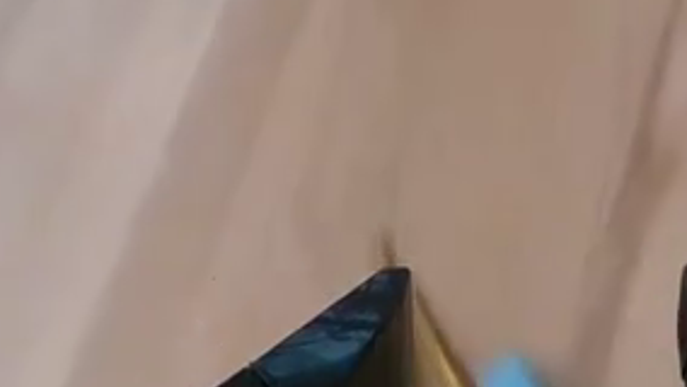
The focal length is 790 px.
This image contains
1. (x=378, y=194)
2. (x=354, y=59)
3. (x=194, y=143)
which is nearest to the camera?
(x=378, y=194)

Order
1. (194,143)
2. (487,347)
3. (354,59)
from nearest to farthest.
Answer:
1. (487,347)
2. (354,59)
3. (194,143)

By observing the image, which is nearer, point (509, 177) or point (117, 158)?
point (509, 177)

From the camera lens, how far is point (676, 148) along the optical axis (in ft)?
0.67

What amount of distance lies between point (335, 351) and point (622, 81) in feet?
0.56

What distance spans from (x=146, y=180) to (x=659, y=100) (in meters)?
0.20

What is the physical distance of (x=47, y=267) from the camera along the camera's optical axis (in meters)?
0.33

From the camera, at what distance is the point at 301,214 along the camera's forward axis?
0.888 ft

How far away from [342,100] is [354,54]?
0.73 inches

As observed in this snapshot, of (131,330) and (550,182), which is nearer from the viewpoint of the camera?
(550,182)

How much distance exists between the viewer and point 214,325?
27.4 cm

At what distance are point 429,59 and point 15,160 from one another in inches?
8.25

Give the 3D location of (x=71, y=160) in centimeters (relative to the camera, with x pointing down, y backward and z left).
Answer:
(-1.4, -35.2, 11.4)

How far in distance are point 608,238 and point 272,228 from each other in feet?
0.39

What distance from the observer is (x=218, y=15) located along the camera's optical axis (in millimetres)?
336

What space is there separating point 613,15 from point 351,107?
94mm

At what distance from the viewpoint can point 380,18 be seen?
0.932 ft

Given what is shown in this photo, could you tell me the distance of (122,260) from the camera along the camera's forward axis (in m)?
0.31

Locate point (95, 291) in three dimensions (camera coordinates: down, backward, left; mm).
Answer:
(37, -313, 92)

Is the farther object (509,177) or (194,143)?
(194,143)

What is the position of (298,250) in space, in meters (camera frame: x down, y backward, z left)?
(0.019, -0.266, 0.014)

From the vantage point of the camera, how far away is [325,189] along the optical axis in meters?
0.27

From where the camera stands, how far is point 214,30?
334 millimetres
